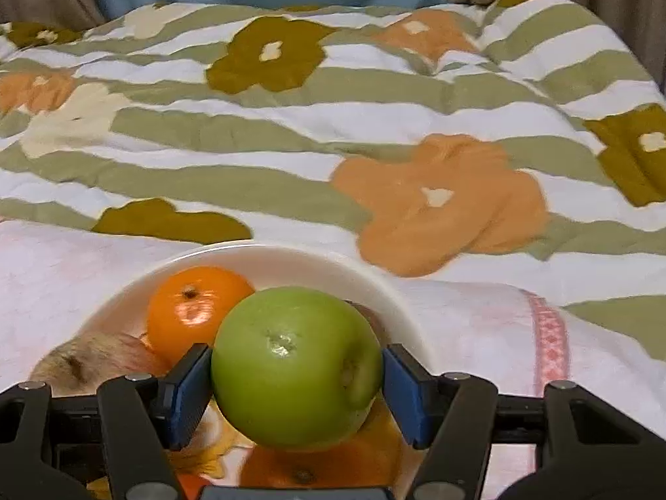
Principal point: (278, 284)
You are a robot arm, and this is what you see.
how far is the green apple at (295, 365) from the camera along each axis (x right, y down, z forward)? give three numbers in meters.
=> (0.001, 0.031, 0.117)
